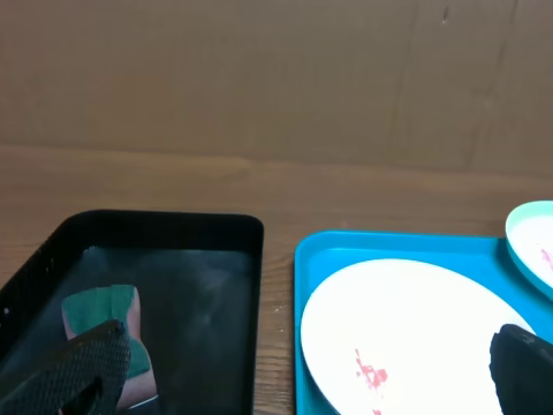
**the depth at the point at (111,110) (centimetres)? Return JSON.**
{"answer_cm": 60.3}

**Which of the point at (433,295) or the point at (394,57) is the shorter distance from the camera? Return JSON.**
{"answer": "point at (433,295)"}

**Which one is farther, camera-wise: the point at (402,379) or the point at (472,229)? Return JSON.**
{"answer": "point at (472,229)"}

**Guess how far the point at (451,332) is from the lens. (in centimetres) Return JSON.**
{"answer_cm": 30.1}

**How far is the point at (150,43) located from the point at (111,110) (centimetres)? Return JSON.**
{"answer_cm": 12.4}

